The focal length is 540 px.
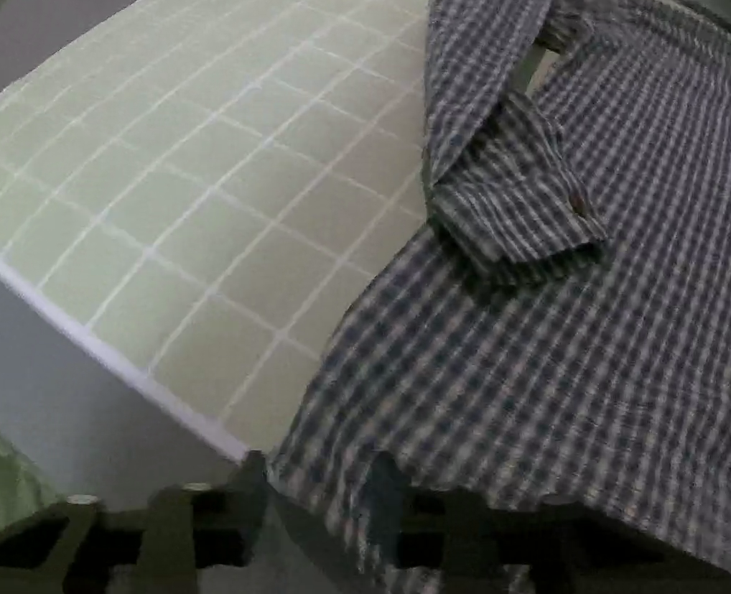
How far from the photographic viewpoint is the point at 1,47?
32.5 cm

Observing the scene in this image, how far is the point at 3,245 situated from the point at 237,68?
0.619 ft

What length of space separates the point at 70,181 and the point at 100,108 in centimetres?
6.2

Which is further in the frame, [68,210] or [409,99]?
[409,99]

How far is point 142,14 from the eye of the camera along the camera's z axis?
349 millimetres

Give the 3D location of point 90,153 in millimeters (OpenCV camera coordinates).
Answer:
(-156, -84, 271)

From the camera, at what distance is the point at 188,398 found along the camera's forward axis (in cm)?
22.0

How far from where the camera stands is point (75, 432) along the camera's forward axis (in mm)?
200

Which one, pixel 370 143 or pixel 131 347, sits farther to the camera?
pixel 370 143

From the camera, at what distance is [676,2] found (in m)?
0.523

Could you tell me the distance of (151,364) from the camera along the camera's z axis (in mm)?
223

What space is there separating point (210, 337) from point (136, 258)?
0.189ft

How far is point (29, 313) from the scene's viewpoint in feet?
0.721

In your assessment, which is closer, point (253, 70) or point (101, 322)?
point (101, 322)

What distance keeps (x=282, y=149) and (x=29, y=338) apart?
174 millimetres

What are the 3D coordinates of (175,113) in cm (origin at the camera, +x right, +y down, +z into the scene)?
(-11.3, -11.2, 29.7)

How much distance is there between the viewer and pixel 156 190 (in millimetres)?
267

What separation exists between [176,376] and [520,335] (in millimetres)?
163

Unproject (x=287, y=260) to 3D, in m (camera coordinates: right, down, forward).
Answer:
(-0.038, -0.018, 0.264)

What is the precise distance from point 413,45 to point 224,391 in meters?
0.302

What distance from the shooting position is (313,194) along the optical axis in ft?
0.944
